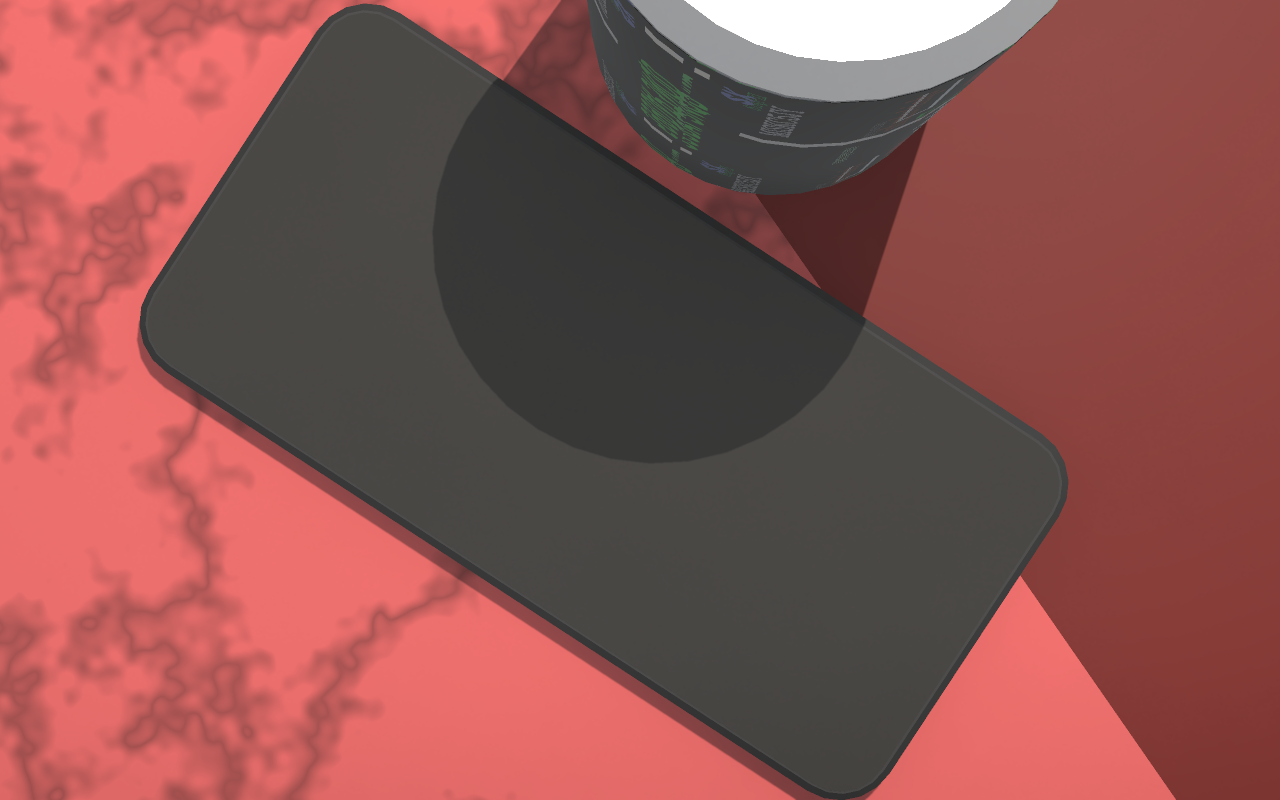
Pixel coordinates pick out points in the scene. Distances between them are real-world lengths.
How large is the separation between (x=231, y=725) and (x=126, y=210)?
0.096 meters

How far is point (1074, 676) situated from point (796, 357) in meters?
0.079

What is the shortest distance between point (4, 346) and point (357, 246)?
69 millimetres

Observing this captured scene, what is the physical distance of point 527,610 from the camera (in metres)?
0.335

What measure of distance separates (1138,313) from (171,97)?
7.15 inches

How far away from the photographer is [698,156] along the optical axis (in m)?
0.299

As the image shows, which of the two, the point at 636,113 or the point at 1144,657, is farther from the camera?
the point at 1144,657

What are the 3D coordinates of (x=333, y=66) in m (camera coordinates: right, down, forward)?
(-0.055, -0.060, 0.325)

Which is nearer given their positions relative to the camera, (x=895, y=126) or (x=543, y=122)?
(x=895, y=126)

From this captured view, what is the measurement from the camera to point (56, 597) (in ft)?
1.099

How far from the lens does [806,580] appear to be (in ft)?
1.072

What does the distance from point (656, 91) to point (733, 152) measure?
0.022m

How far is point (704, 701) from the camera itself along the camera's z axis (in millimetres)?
327

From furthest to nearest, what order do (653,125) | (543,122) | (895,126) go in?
(543,122) → (653,125) → (895,126)

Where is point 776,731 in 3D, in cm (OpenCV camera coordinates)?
(2.4, 5.9, 32.7)

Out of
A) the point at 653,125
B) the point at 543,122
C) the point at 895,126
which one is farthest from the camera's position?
the point at 543,122

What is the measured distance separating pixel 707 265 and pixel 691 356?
16 millimetres

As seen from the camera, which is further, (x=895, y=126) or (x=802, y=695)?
(x=802, y=695)

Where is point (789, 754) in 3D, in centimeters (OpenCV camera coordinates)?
(2.7, 6.4, 32.7)

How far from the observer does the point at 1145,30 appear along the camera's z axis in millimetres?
334

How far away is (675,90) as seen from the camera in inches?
9.76

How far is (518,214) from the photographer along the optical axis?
32.6 centimetres

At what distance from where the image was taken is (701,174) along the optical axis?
321 millimetres
